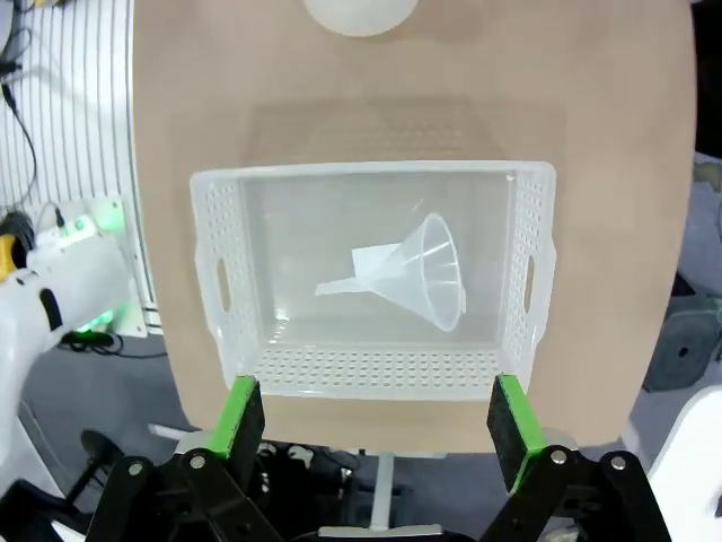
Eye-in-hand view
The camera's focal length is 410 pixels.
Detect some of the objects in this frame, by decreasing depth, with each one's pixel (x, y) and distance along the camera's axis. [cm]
1. white plastic basket: [267, 236]; 39.7 cm
2. white paper piece: [367, 261]; 39.7 cm
3. clear plastic funnel: [420, 274]; 39.6 cm

